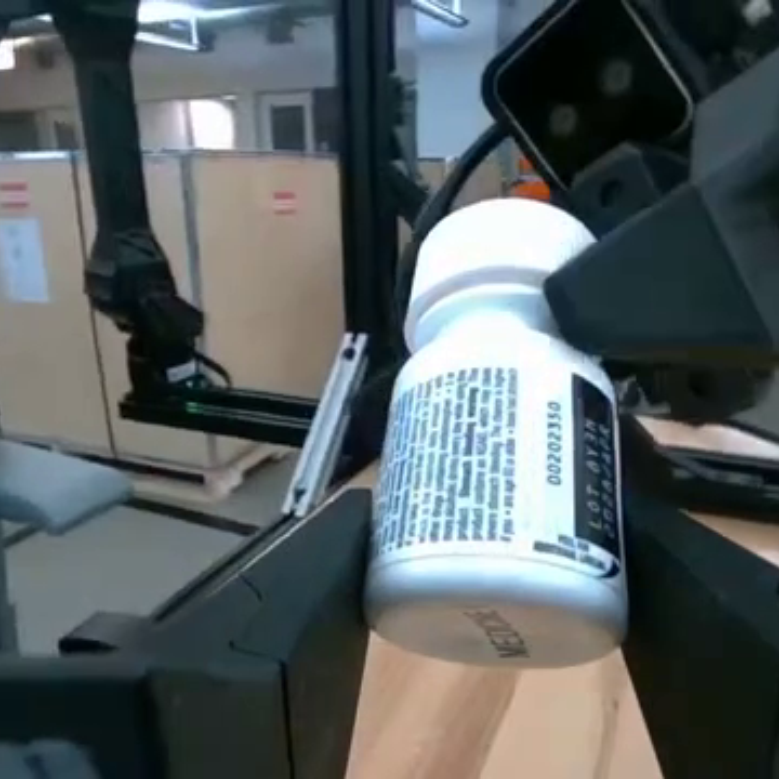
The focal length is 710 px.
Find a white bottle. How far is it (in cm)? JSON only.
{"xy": [494, 591], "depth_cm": 8.1}
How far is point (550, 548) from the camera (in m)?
0.083
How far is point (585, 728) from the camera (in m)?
0.303
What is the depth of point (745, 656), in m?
0.065
